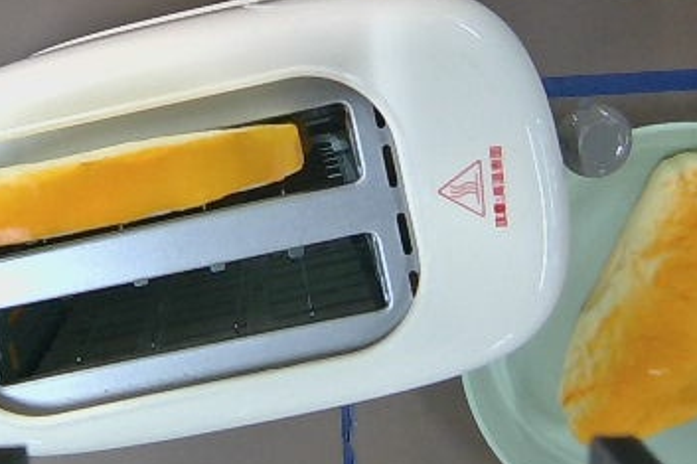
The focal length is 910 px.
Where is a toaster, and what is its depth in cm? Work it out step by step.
Position in the image: (374, 275)
Edges: (170, 16), (260, 421)
Span in the image = √((260 − 170)² + (421 − 16)²) = 415 px
Actual span ≈ 13.3 cm
Depth = focal length × actual span ÷ span in the image = 910 × 13.3 ÷ 415 = 29.2 cm
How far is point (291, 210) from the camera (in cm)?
28.4
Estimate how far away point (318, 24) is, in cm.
27.2
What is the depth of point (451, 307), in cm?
28.4
